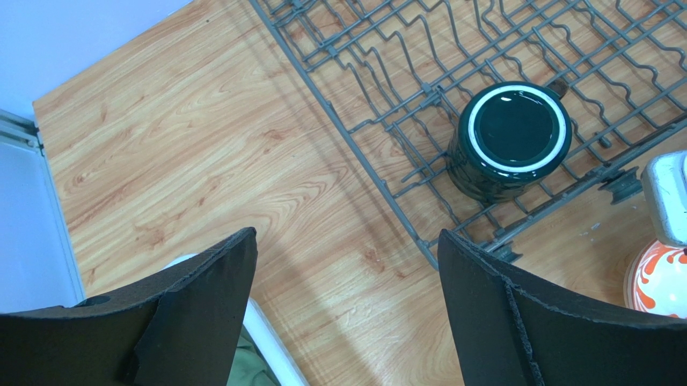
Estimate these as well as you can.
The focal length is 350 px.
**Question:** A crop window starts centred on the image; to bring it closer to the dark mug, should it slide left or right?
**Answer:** Right

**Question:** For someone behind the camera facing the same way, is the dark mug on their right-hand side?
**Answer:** Yes

